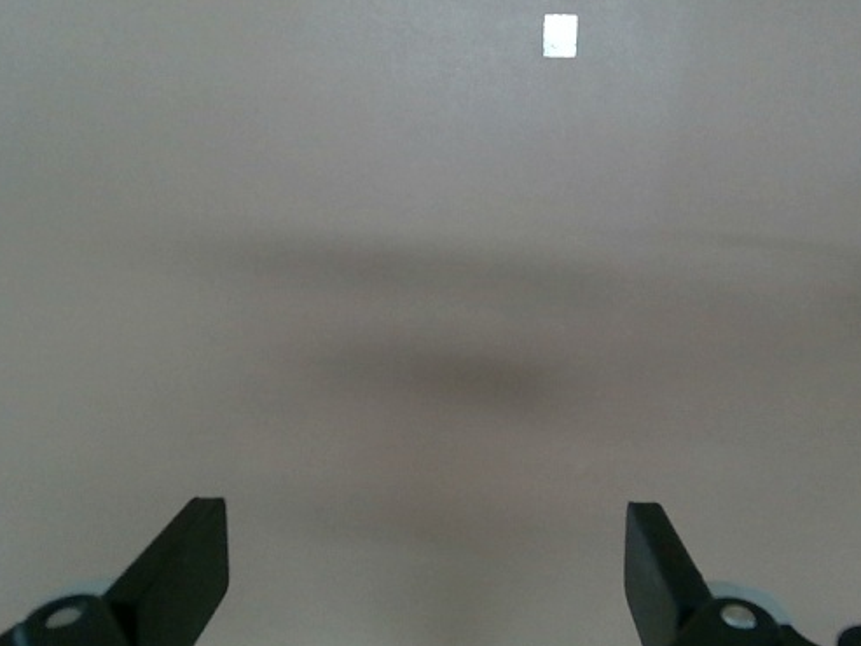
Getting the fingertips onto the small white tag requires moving 76 mm right, 202 mm up and 355 mm forward.
